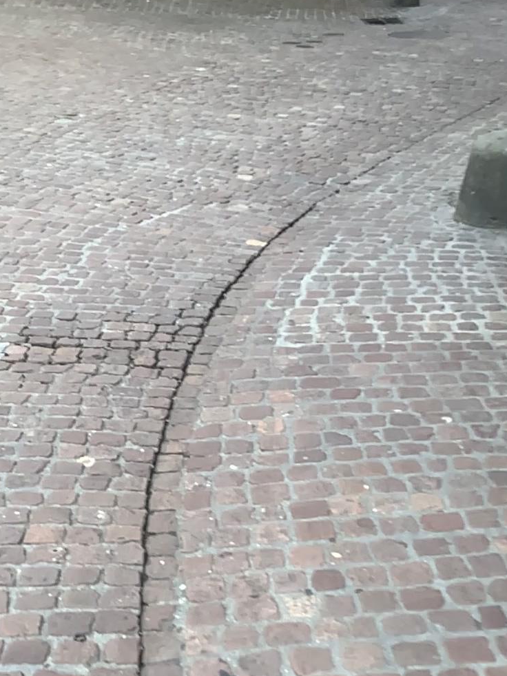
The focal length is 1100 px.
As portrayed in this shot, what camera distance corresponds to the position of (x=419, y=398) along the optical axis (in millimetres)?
3472

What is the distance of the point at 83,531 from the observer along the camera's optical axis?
2.77 meters

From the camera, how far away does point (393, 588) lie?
8.16 feet

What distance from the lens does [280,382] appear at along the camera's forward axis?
364 cm

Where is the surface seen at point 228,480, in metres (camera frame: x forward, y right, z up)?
(3.01, -0.07, -0.39)

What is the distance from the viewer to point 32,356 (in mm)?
3859

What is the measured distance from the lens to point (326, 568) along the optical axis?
2.58m

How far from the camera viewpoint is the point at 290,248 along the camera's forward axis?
505cm

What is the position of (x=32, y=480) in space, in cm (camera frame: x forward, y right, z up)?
(302, -62, -40)

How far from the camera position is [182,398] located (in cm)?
356

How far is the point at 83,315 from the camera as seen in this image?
426cm
